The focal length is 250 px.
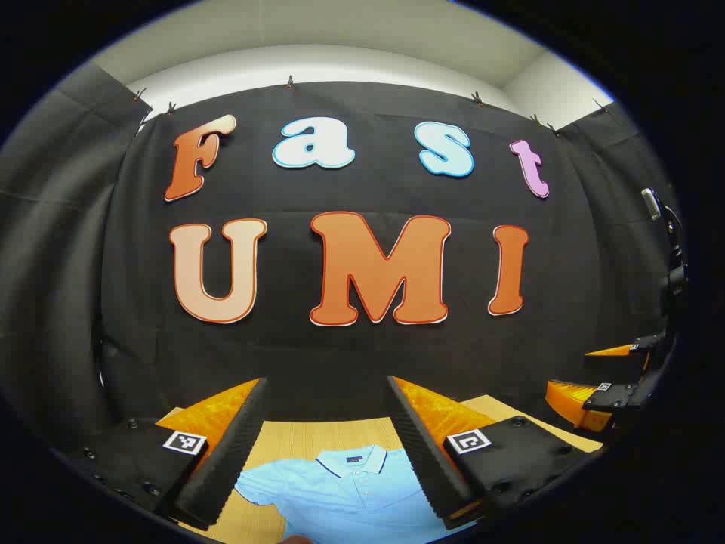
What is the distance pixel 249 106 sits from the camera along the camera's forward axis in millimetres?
592

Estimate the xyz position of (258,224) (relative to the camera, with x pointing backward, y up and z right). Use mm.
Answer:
(-563, 139, -261)

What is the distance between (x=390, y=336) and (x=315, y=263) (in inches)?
11.82

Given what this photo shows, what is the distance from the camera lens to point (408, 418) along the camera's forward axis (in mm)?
97

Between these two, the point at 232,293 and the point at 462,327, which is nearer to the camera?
the point at 232,293

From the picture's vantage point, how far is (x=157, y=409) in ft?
1.487

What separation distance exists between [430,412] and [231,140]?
0.847 m

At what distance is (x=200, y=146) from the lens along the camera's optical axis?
1.820 ft

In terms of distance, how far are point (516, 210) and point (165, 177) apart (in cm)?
120.3

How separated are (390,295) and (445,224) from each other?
0.272 meters

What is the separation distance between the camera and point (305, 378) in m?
0.593

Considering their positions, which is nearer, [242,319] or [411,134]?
[242,319]

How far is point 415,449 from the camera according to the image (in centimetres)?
7.9

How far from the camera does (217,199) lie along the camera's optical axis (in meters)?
0.552

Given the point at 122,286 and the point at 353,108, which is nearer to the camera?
the point at 122,286

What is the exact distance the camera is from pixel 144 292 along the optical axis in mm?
501

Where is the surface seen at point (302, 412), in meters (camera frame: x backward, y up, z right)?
(-0.599, -0.486, -0.163)

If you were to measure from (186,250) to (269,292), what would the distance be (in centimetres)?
28.1

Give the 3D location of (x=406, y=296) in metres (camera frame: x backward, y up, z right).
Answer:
(-0.619, -0.071, 0.116)

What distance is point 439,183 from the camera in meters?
0.651

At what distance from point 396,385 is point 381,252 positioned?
0.491 metres
